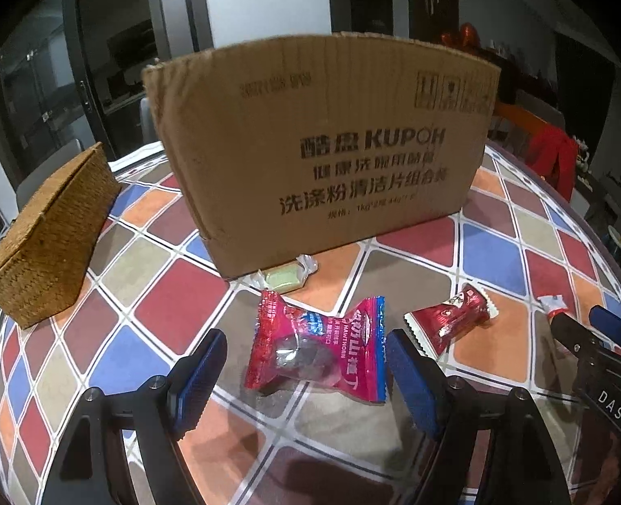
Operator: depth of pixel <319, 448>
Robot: 102 mm
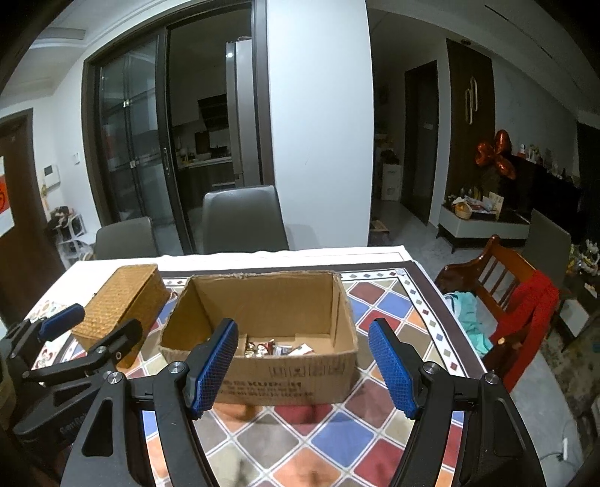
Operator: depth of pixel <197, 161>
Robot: 3080 mm
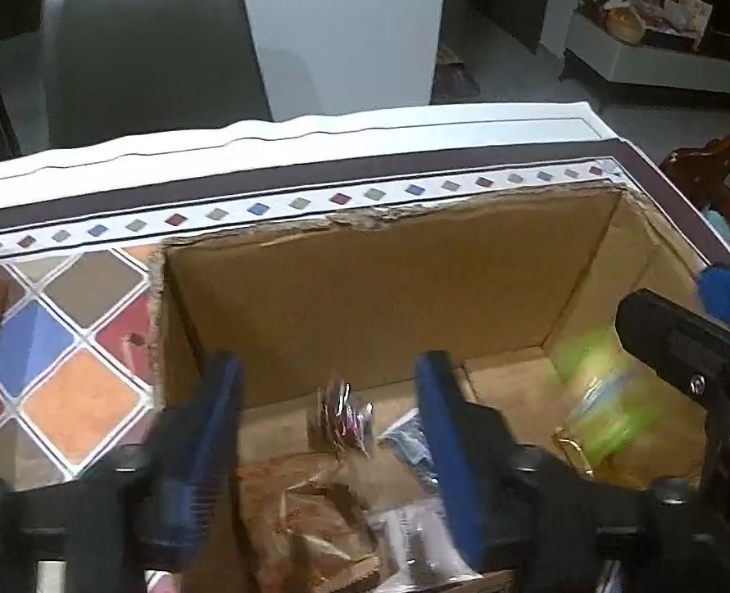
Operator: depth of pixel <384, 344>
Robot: 275 mm
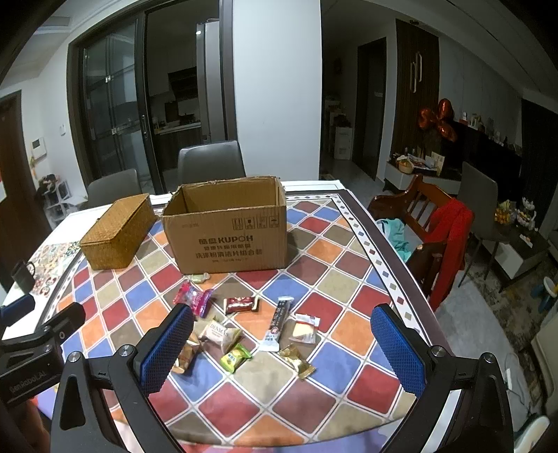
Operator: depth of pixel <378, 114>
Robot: 2458 mm
